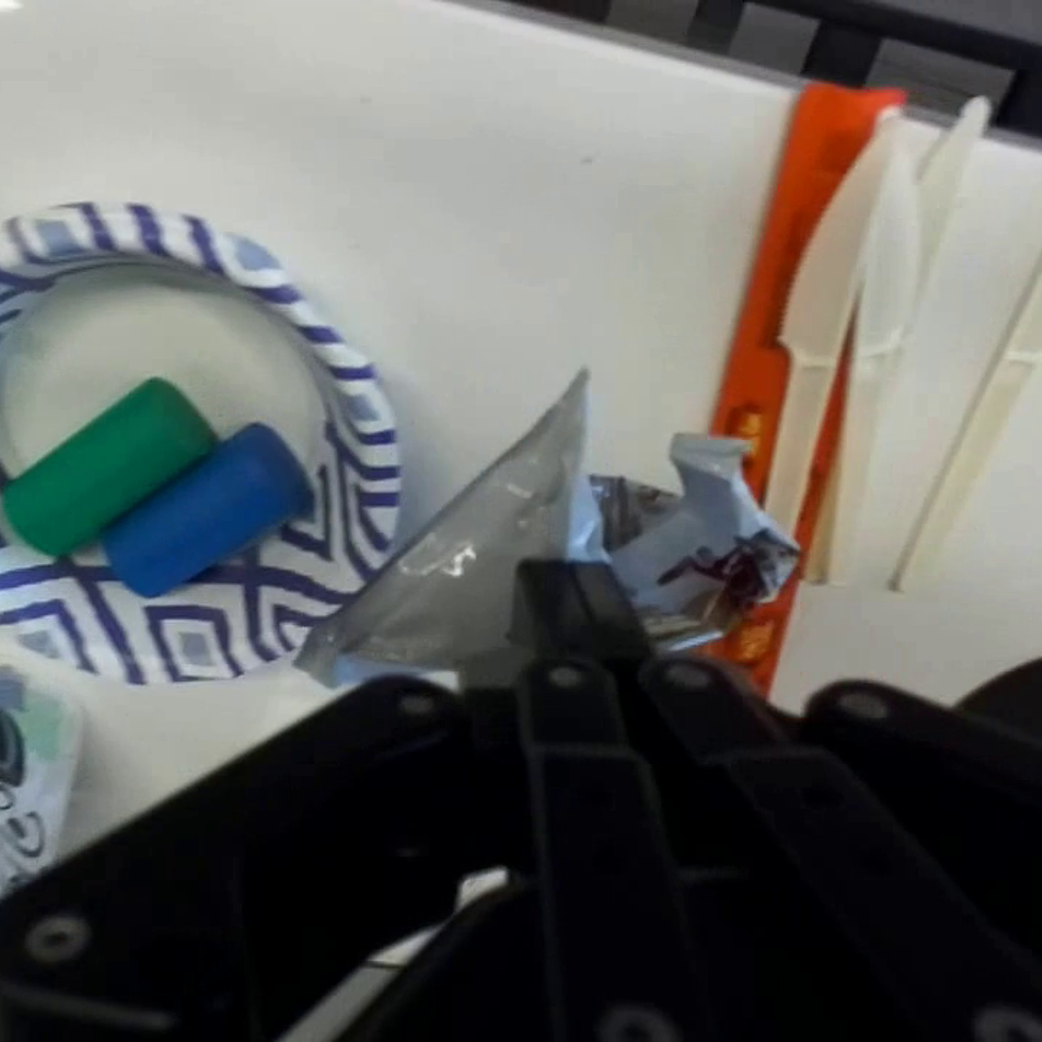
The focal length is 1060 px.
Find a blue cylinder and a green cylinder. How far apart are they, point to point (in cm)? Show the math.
Blue cylinder: at (209, 510), depth ≈ 31.7 cm
Green cylinder: at (107, 466), depth ≈ 31.1 cm
Offset across the image ≈ 3.2 cm
Depth offset = 31.7 - 31.1 = 0.6 cm
Total distance = sqrt(offset across the image^2 + depth offset^2) = sqrt(3.2^2 + 0.6^2) = 3.3 cm
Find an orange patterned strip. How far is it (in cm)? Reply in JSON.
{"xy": [770, 275], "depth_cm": 29.6}
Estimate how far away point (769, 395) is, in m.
0.311
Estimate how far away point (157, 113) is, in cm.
28.6
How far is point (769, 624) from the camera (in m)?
0.355
